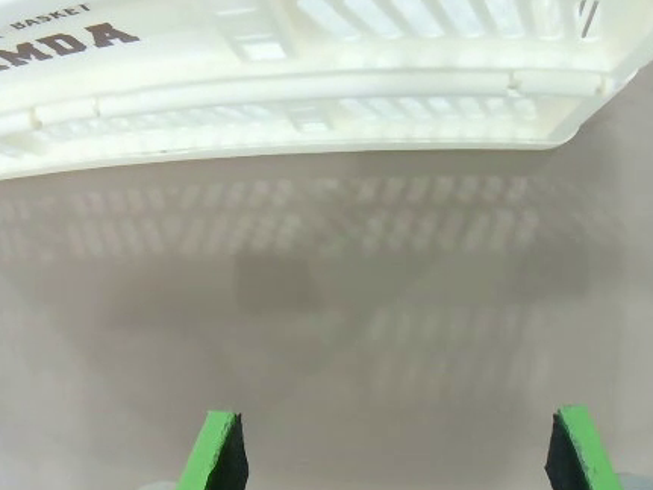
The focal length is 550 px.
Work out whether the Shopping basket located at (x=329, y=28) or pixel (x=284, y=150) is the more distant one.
pixel (x=284, y=150)
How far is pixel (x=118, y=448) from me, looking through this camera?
25.6 centimeters
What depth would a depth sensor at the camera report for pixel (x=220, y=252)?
25.3 centimeters
